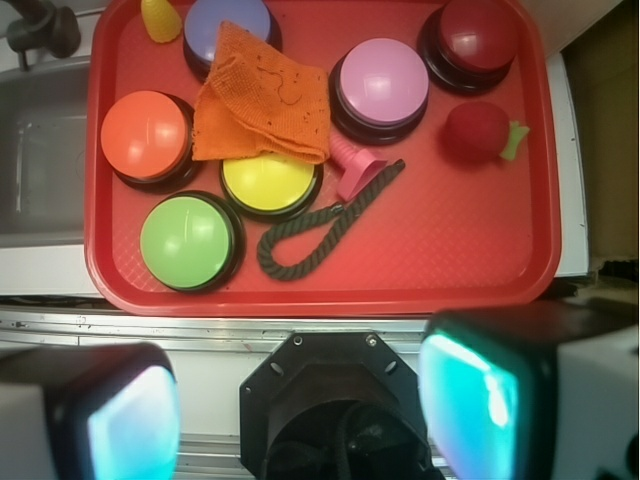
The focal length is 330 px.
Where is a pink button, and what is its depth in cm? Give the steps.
Position in the image: (382, 80)
Edge pixels: (337, 84), (428, 84)
Size in the image = 428 − 337 = 91 px
Physical size ≈ 7.3 cm
Distance = focal length × physical size ÷ size in the image = 330 × 7.3 ÷ 91 = 26.5 cm
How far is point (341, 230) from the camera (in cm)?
27.7
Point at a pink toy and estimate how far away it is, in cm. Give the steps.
Position in the image: (355, 172)
Edge pixels: (337, 190), (360, 148)
Size in the image = √((360 − 337)² + (190 − 148)²) = 48 px
Physical size ≈ 3.8 cm
Distance = focal length × physical size ÷ size in the image = 330 × 3.8 ÷ 48 = 26.1 cm
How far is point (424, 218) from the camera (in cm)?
28.6
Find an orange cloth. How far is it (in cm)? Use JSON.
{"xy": [262, 100], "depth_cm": 22.1}
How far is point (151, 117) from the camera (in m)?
0.25
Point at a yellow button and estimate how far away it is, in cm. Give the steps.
Position in the image: (270, 182)
Edge pixels: (222, 182), (315, 189)
Size in the image = √((315 − 222)² + (189 − 182)²) = 93 px
Physical size ≈ 7.2 cm
Distance = focal length × physical size ÷ size in the image = 330 × 7.2 ÷ 93 = 25.5 cm
